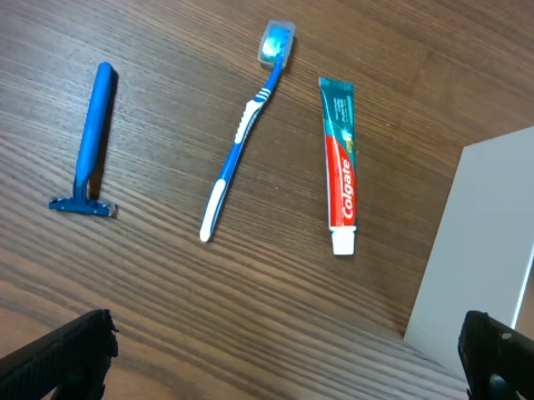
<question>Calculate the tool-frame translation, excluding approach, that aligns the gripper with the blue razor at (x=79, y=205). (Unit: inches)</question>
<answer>left 5.8 in, then down 1.7 in</answer>
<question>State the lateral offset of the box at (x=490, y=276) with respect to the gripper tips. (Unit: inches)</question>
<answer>right 5.5 in</answer>
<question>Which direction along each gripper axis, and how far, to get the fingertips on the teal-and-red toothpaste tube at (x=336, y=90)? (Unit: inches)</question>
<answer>right 1.6 in, then up 0.9 in, then forward 9.3 in</answer>
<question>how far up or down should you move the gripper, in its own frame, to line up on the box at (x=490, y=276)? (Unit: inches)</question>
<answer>down 3.2 in</answer>
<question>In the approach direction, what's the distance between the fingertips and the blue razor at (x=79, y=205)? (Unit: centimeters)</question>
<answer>15.7 cm</answer>
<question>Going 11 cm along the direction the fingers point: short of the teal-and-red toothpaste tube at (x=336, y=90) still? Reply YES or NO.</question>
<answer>YES</answer>
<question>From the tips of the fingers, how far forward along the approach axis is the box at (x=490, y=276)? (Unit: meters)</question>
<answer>0.128 m</answer>
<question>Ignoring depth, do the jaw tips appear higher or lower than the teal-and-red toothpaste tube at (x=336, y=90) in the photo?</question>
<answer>lower</answer>
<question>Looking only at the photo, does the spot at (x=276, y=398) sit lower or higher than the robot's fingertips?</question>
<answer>lower</answer>
